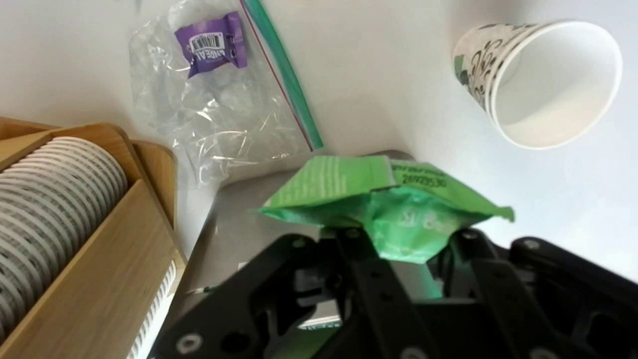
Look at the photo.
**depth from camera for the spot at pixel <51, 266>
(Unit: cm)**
26.0 cm

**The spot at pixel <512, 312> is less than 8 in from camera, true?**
yep

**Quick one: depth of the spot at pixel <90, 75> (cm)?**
35.2 cm

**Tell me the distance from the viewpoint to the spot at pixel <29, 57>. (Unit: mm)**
343 mm

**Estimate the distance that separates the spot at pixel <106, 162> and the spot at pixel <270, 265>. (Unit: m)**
0.305 m

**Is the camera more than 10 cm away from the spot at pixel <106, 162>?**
yep

